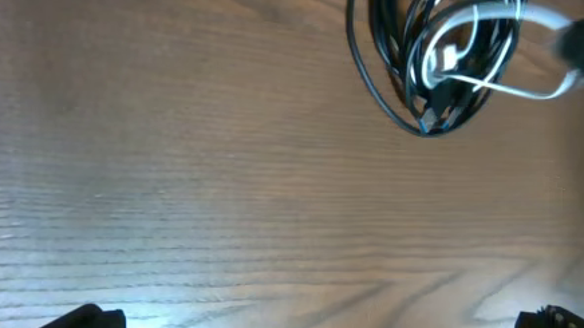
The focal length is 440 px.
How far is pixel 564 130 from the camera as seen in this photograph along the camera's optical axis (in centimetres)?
41.1

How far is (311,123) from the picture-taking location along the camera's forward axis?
0.951 ft

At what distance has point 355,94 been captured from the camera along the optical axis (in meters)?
0.302

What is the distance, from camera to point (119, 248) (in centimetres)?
24.9

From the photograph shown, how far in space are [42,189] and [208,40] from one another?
0.118 m

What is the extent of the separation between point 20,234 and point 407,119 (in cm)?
25.4

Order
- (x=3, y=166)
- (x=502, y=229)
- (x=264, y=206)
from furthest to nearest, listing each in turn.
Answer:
(x=502, y=229) → (x=264, y=206) → (x=3, y=166)

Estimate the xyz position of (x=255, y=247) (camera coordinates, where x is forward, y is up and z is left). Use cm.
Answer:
(28.4, -5.4, 2.3)

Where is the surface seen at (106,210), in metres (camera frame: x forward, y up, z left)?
(0.243, -0.026, 0.100)

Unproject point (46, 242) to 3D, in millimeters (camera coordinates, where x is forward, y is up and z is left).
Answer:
(233, -41, 127)

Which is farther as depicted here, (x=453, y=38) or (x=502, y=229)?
(x=502, y=229)

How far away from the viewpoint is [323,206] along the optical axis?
0.303 meters

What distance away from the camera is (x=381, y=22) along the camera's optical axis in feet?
0.984

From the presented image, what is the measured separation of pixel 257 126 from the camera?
0.275 m

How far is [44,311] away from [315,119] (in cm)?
19.0

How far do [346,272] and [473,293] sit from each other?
148 millimetres

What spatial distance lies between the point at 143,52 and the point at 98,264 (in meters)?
0.118

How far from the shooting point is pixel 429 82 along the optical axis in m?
0.304

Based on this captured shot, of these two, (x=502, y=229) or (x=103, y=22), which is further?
(x=502, y=229)

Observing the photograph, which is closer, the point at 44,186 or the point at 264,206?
the point at 44,186

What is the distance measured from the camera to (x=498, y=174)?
377 mm

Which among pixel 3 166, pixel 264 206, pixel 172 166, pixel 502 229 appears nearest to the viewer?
pixel 3 166

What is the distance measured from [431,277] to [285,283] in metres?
0.137
